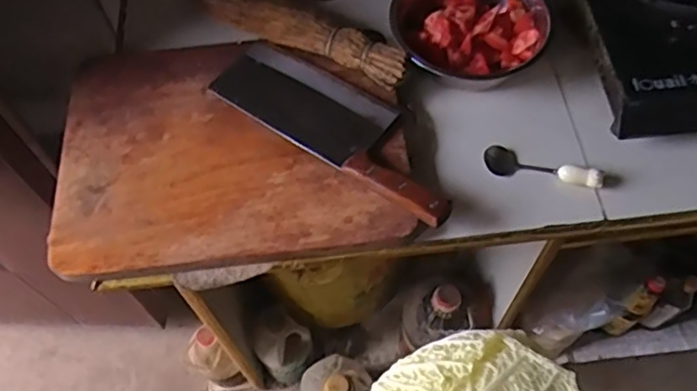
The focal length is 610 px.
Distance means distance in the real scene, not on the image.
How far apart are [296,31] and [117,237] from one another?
332 mm

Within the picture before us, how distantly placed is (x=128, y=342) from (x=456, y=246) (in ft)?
3.717

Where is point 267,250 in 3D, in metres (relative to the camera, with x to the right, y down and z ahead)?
(-0.087, 0.059, 0.656)

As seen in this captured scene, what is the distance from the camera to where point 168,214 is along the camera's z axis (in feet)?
2.221

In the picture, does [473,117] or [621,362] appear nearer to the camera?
[473,117]

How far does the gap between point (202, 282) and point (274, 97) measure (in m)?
0.242

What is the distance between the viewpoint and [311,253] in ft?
2.176

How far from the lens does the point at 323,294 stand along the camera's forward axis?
1172 mm

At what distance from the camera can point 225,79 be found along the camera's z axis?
773 millimetres

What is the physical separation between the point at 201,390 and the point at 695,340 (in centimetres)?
117.8

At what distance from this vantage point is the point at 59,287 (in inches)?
55.33

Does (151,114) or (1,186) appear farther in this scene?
(1,186)

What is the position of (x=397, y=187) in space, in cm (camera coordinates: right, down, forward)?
(5.2, -0.9, 65.2)

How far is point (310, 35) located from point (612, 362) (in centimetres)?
115.4

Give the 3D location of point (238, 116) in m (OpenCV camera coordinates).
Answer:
(-0.132, -0.096, 0.737)

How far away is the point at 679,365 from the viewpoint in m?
1.425

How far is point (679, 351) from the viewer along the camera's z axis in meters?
1.447

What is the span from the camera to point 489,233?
26.90 inches

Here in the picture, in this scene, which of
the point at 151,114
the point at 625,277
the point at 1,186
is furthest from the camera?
the point at 625,277

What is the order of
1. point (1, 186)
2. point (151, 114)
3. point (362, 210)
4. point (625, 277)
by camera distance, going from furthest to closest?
point (625, 277)
point (1, 186)
point (151, 114)
point (362, 210)

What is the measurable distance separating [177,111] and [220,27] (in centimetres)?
15.4

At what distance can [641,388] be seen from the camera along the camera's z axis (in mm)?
1434

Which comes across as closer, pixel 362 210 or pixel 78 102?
pixel 362 210
